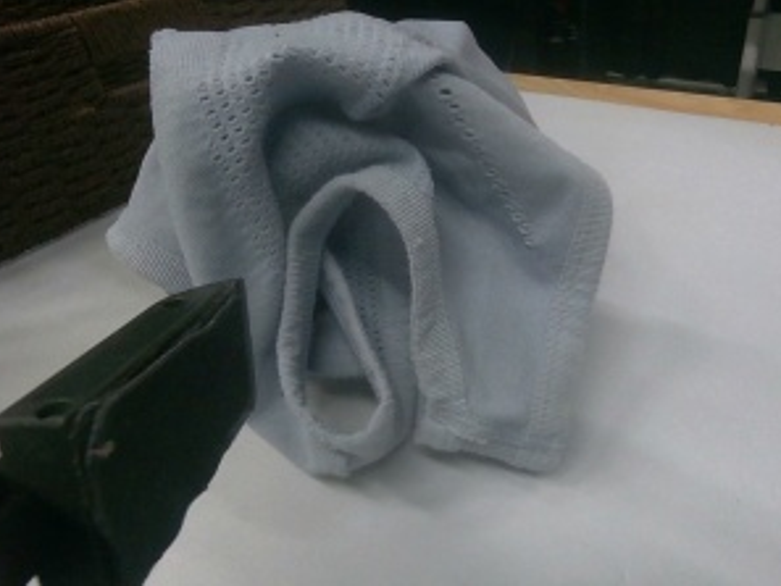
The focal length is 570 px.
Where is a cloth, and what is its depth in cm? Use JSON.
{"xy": [403, 219], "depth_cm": 15.6}
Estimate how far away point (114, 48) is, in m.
0.36
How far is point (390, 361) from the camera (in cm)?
19.3
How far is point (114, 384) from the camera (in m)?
0.06
